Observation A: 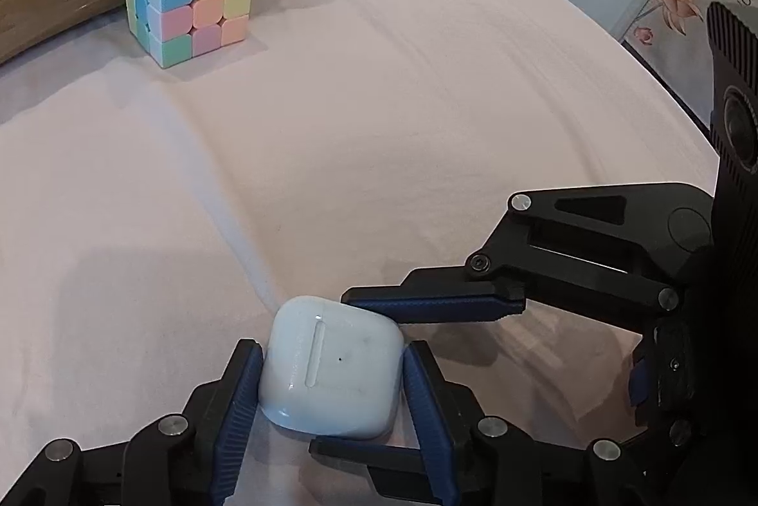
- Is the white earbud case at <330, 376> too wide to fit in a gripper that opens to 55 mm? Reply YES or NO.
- NO.
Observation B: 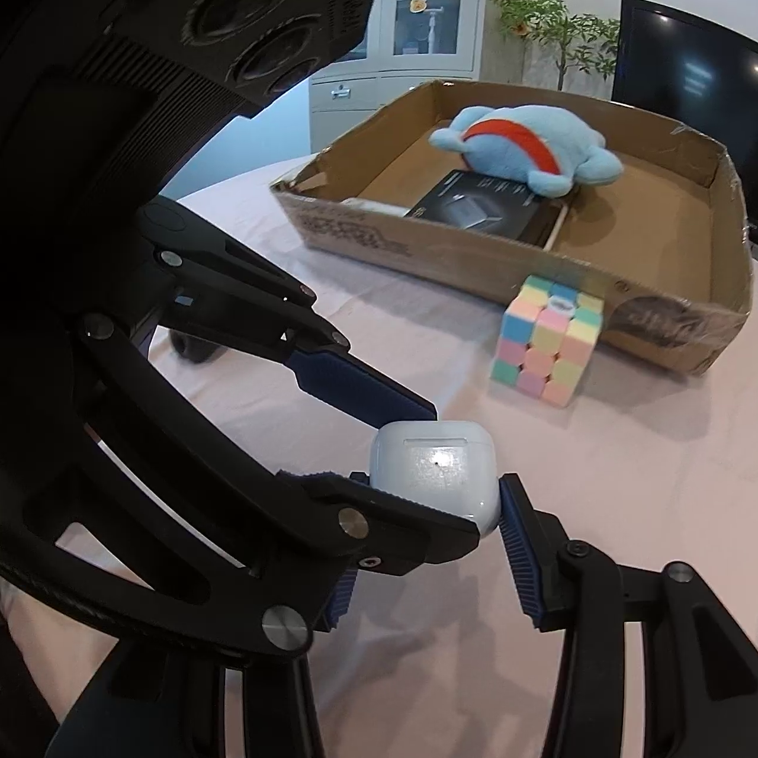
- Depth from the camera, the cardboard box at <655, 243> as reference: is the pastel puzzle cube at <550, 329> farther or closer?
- Closer.
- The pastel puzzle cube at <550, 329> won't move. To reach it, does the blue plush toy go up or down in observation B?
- Down.
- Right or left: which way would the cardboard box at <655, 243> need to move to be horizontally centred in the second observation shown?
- Left.
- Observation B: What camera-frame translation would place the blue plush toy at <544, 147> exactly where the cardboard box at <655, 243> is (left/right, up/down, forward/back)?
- 138 mm to the right / 61 mm down / 50 mm forward.
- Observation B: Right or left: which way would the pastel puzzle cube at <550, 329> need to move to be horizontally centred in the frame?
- Left.
